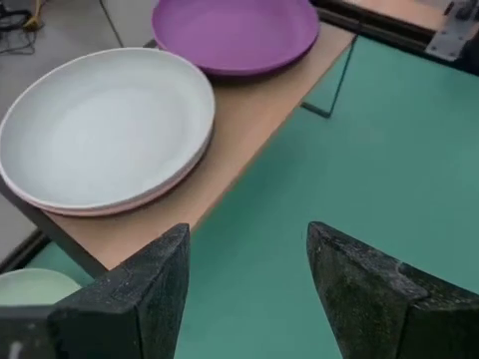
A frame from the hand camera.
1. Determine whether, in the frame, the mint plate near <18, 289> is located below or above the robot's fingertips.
below
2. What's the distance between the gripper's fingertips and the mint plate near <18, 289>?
39.5 centimetres
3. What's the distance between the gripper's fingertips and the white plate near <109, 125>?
25.4 centimetres
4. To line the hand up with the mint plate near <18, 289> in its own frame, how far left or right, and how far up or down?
left by 26.1 centimetres, then down by 19.8 centimetres
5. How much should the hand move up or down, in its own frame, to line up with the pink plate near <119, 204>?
down by 4.4 centimetres
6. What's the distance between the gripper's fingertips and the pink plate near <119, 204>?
16.3 centimetres
